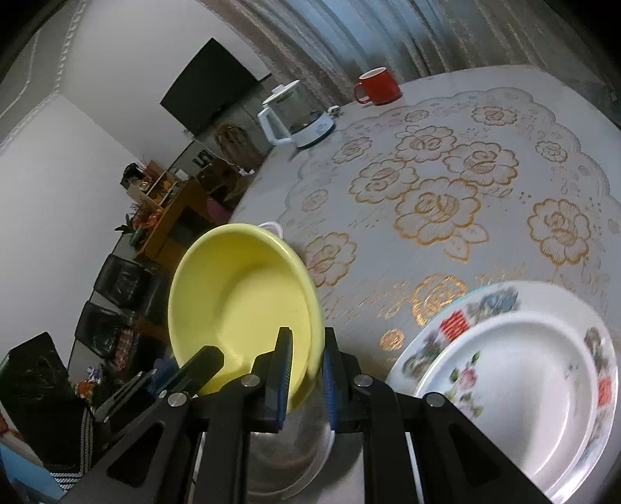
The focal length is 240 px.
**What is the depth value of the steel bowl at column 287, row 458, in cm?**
Around 19.0 cm.

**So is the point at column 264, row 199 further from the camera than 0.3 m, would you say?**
Yes.

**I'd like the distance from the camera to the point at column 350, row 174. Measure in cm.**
Around 38.9 cm.

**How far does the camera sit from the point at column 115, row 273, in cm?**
Around 211.2 cm.

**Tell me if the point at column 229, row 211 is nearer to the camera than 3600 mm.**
Yes.

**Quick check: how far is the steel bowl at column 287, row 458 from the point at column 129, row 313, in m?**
Around 2.534 m.

